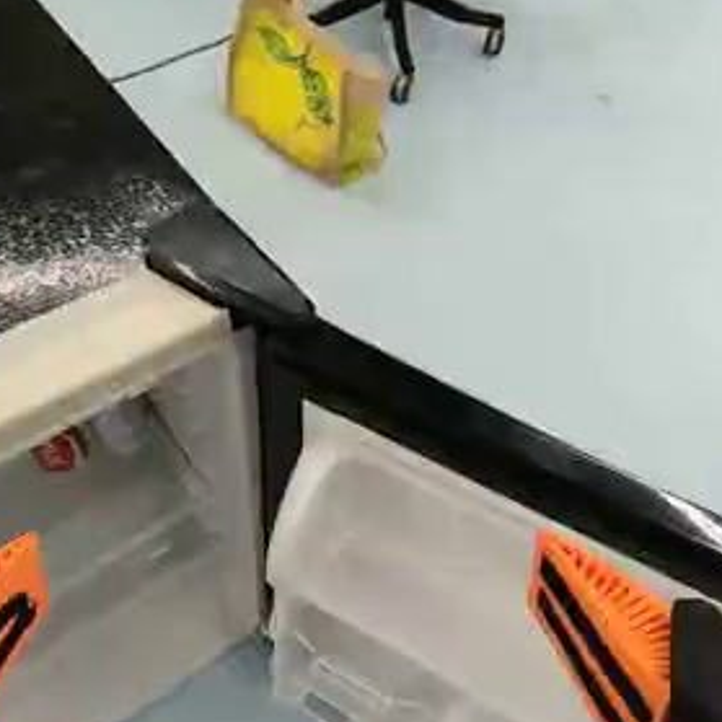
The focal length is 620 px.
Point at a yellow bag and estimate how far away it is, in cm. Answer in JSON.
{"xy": [311, 94], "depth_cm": 147.2}
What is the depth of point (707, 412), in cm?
123.6
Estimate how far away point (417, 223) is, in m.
1.503
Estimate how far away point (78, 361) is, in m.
0.297
